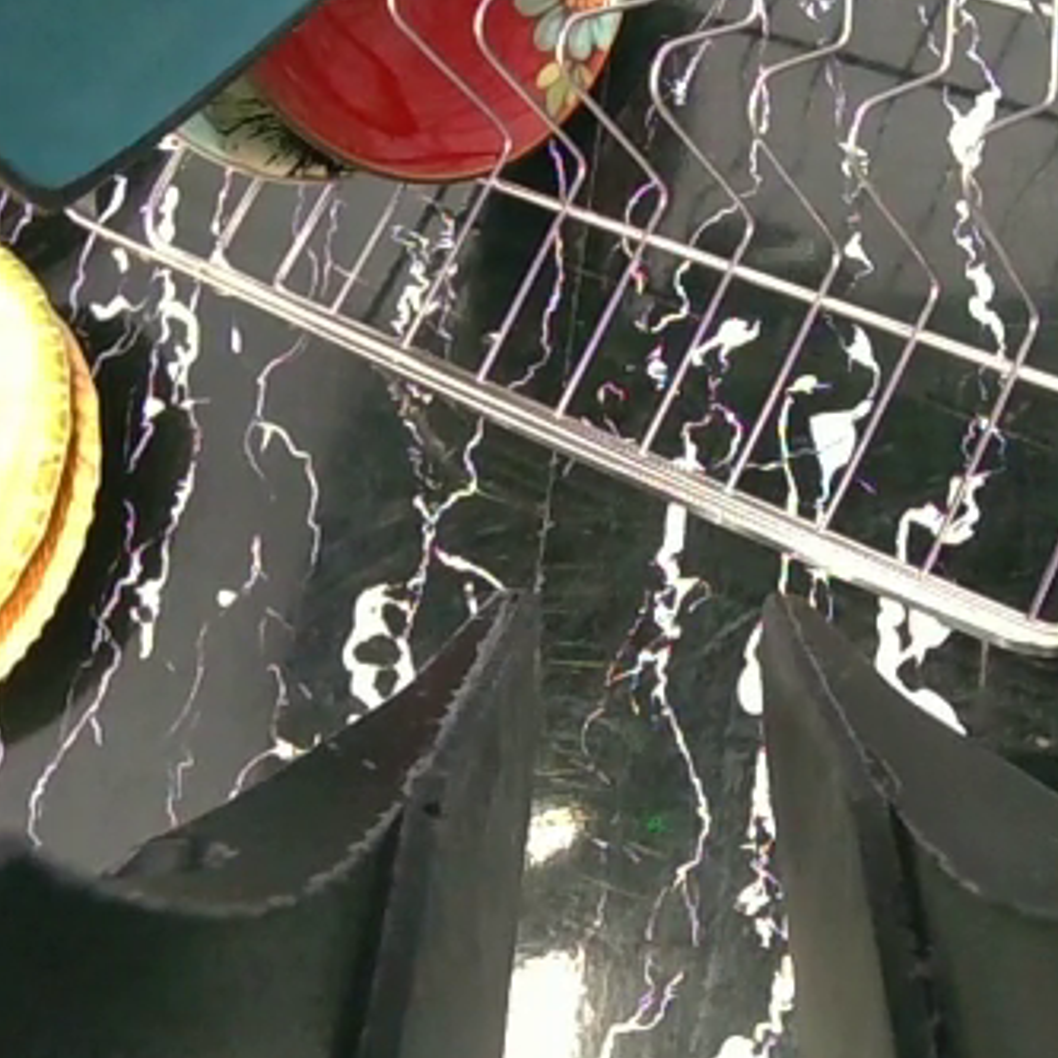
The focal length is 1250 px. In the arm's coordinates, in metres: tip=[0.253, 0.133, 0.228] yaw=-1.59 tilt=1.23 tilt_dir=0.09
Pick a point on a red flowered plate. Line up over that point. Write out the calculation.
Red flowered plate: at (347, 77)
Where the gripper would land: (891, 787)
Offset right in the image ~ -0.134 m
Offset up in the image ~ 0.200 m
Image right, in the arm's axes = (cos(yaw), sin(yaw)) = (cos(-1.59), sin(-1.59)) = (-0.019, -1.000)
Image up, in the arm's axes = (-sin(yaw), cos(yaw)) = (1.000, -0.019)
Move = offset right * image right + offset up * image up = -0.134 * (-0.019, -1.000) + 0.200 * (1.000, -0.019) = (0.203, 0.130) m
Target = tip + move = (0.253, 0.133) + (0.203, 0.130) = (0.456, 0.263) m
Length of the move = sqrt(0.203**2 + 0.130**2) = 0.241 m
Lined up to begin with (within 0.02 m)? 0.241 >= 0.02, so no
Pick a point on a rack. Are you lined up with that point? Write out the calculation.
Rack: at (897, 268)
Where the gripper would land: (891, 787)
Offset right in the image ~ 0.013 m
Offset up in the image ~ 0.156 m
Image right, in the arm's axes = (cos(yaw), sin(yaw)) = (cos(-1.59), sin(-1.59)) = (-0.019, -1.000)
Image up, in the arm's axes = (-sin(yaw), cos(yaw)) = (1.000, -0.019)
Move = offset right * image right + offset up * image up = 0.013 * (-0.019, -1.000) + 0.156 * (1.000, -0.019) = (0.156, -0.016) m
Target = tip + move = (0.253, 0.133) + (0.156, -0.016) = (0.409, 0.117) m
Length of the move = sqrt(0.156**2 + (-0.016)**2) = 0.157 m
Lined up (within 0.02 m)? 0.157 >= 0.02, so no
